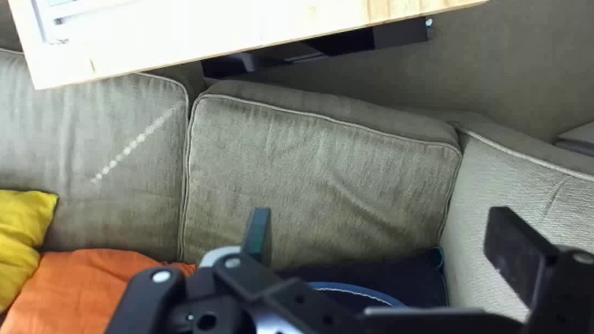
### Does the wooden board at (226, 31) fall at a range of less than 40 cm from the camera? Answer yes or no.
no

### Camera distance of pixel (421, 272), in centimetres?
74.2 cm

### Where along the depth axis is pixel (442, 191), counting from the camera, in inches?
30.3 in

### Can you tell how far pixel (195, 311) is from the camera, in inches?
4.3 in

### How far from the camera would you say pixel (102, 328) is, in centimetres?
74.1 cm

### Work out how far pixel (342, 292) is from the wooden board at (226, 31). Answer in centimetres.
47.1 cm

